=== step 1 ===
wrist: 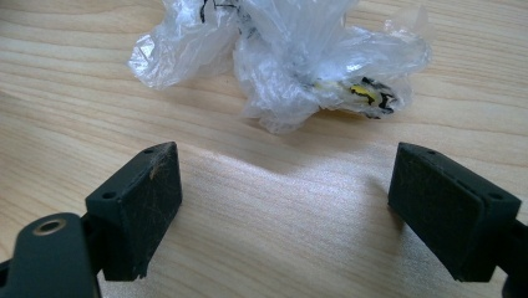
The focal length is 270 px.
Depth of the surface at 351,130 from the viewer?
4.5 inches

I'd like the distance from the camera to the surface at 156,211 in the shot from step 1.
2.9 inches

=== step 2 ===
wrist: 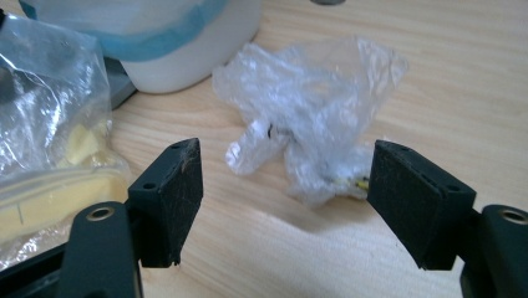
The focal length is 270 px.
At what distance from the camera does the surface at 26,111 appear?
7.4 inches

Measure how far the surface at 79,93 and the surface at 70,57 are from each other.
1.1 inches

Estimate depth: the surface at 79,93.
7.7 inches

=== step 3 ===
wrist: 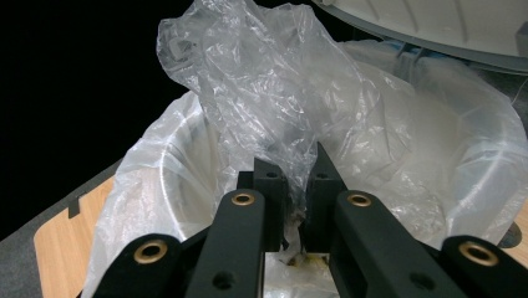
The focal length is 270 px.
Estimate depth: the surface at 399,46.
8.3 inches

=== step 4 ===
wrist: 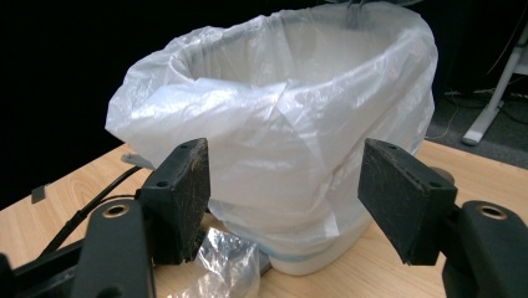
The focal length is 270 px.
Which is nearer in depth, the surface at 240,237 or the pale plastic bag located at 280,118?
the pale plastic bag located at 280,118

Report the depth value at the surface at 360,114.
6.5 inches

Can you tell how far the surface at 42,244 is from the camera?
16.0 inches

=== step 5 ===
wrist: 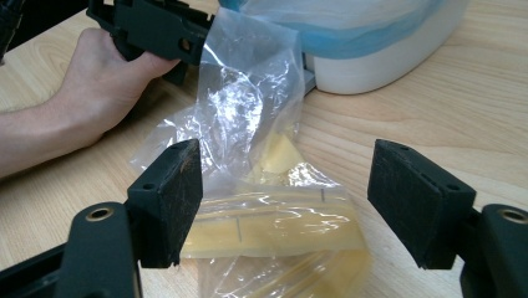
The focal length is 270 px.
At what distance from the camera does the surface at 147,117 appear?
9.8 inches

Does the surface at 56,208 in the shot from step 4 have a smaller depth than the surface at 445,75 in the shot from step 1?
no

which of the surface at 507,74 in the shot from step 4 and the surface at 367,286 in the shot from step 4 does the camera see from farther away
the surface at 507,74 in the shot from step 4

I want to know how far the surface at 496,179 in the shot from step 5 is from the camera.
6.1 inches

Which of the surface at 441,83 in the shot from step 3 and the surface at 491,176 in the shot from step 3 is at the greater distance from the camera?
the surface at 441,83 in the shot from step 3

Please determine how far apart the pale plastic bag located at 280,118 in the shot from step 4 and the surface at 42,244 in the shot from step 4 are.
18.0 inches

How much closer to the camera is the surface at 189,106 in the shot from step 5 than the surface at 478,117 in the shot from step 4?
46.8 inches

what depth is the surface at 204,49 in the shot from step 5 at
6.9 inches

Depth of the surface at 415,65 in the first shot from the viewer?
3.8 inches

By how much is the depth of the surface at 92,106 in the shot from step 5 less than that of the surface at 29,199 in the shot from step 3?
17.4 inches

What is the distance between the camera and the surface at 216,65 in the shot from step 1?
4.6 inches

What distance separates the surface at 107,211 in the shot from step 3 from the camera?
7.4 inches

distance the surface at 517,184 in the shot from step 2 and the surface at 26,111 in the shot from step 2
13.2 inches

